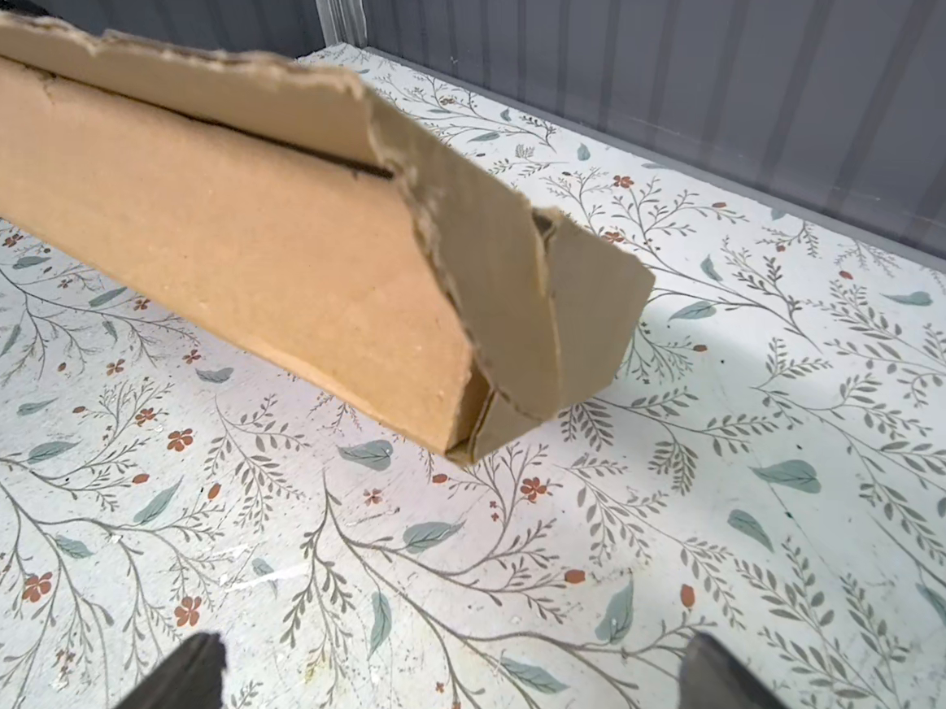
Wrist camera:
Before grasping the plain brown corrugated-cardboard paper box @ [232, 177], what lateral and vertical alignment move is needed in meters? Reply in plain English. 0.049 meters left and 0.063 meters up to line up with the plain brown corrugated-cardboard paper box @ [232, 177].
how far forward must the claw go to be level with the plain brown corrugated-cardboard paper box @ [232, 177]
Use meters. Reply in plain English. Still 0.070 meters.
